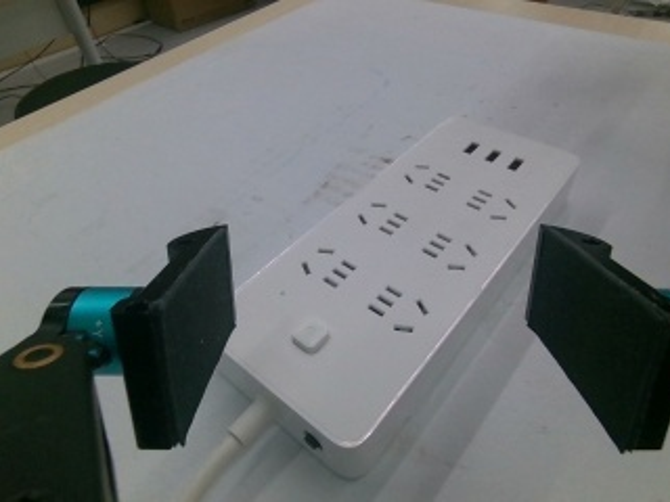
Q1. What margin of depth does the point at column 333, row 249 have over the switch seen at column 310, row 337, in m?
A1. From the camera, the point at column 333, row 249 is more distant than the switch seen at column 310, row 337 by 0.037 metres.

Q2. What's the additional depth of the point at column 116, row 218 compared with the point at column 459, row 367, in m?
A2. The point at column 116, row 218 sits deeper in the scene than the point at column 459, row 367, by 0.086 metres.

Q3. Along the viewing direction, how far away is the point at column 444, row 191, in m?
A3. In camera coordinates, the point at column 444, row 191 has a depth of 0.244 metres.

